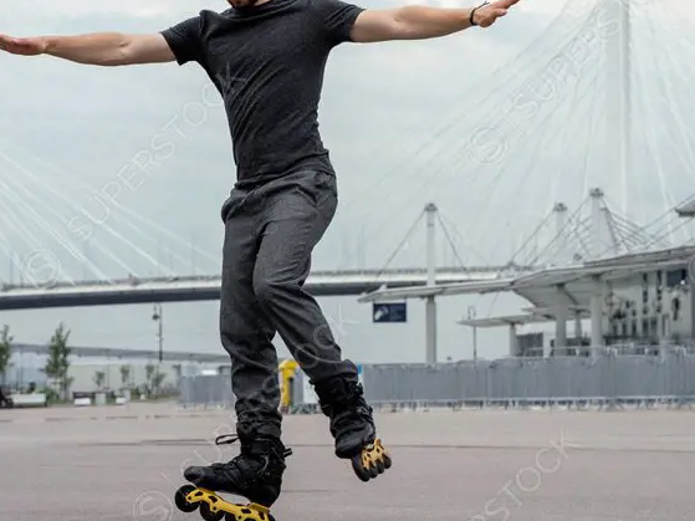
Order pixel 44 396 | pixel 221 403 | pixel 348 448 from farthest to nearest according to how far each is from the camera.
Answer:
pixel 44 396 → pixel 221 403 → pixel 348 448

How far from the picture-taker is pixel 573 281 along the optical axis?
54244 millimetres

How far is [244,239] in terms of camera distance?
5289 millimetres

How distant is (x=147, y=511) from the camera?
21.0ft

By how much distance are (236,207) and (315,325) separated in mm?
415

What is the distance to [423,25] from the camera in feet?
16.3

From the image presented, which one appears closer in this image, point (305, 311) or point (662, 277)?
point (305, 311)

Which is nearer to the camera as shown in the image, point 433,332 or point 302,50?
point 302,50

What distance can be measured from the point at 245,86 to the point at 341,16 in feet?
1.13

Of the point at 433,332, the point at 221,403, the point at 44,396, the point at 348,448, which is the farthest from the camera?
the point at 44,396

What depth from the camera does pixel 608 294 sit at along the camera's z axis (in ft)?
183

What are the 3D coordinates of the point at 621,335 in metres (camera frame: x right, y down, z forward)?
(8.10, 2.21, 55.16)

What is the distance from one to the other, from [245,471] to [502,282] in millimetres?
50039

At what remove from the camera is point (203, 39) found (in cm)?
546

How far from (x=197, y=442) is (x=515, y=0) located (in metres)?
12.4

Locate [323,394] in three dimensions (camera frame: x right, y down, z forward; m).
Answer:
(-0.07, 0.38, 5.22)

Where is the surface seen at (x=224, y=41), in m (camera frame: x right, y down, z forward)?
(-0.36, -0.65, 5.40)

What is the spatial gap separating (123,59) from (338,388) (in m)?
1.20

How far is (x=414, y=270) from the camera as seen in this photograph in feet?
252

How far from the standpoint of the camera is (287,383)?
37048 mm

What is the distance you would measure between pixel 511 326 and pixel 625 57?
92.7 ft

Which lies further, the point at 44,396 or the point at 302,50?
the point at 44,396

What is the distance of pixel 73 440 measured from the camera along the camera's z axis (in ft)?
56.9
